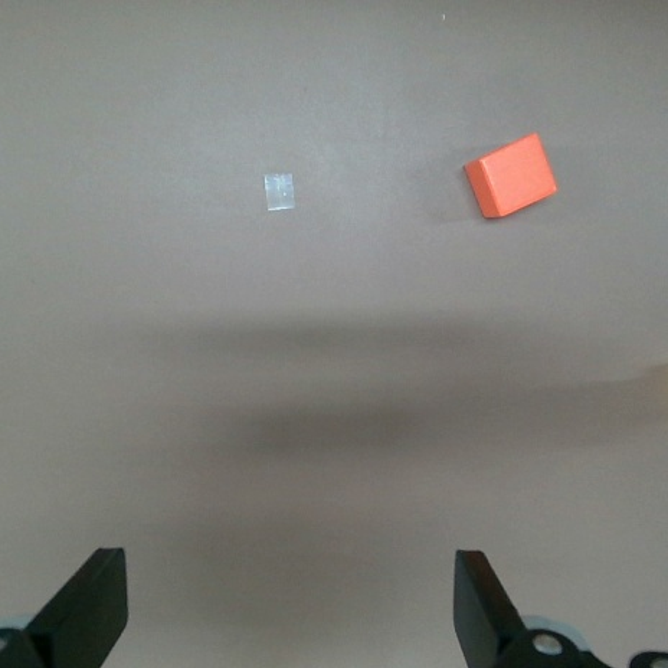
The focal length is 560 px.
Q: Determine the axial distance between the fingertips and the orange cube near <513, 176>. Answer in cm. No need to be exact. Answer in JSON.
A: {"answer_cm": 29}
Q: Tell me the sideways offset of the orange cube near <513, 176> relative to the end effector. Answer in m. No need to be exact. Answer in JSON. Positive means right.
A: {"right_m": 0.16}
